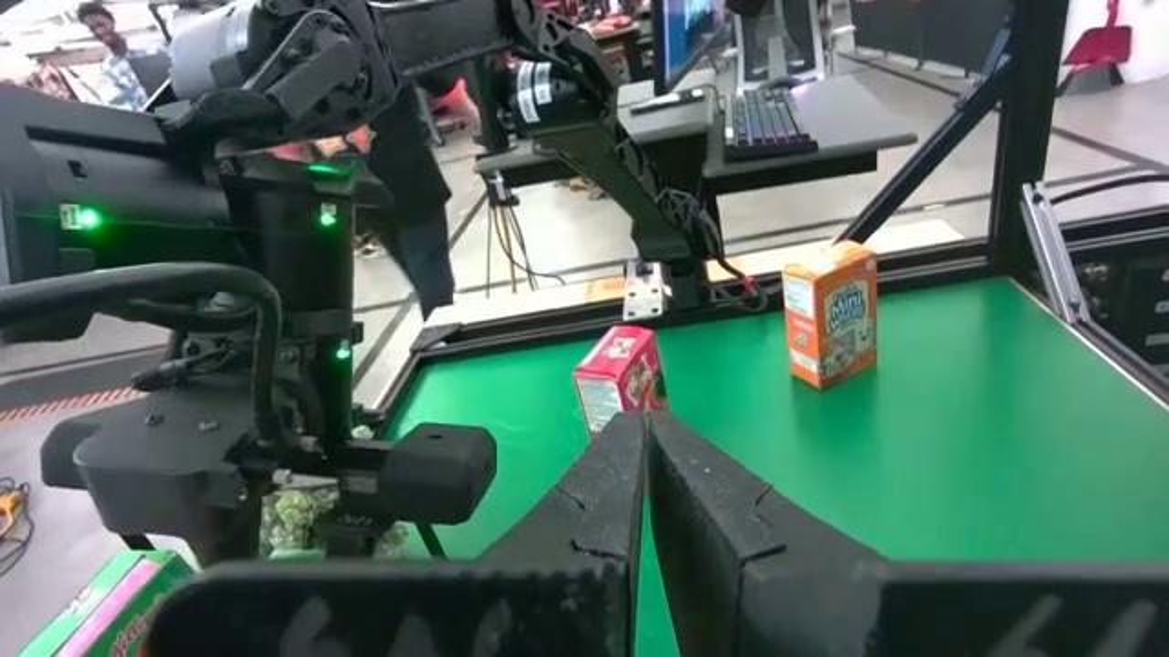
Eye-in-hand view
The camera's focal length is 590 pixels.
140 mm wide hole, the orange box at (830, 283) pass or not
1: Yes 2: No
1
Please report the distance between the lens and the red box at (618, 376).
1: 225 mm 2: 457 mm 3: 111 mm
2
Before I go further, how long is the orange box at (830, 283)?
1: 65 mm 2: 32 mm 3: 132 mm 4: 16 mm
3
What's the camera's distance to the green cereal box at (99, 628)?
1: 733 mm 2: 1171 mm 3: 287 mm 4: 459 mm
3
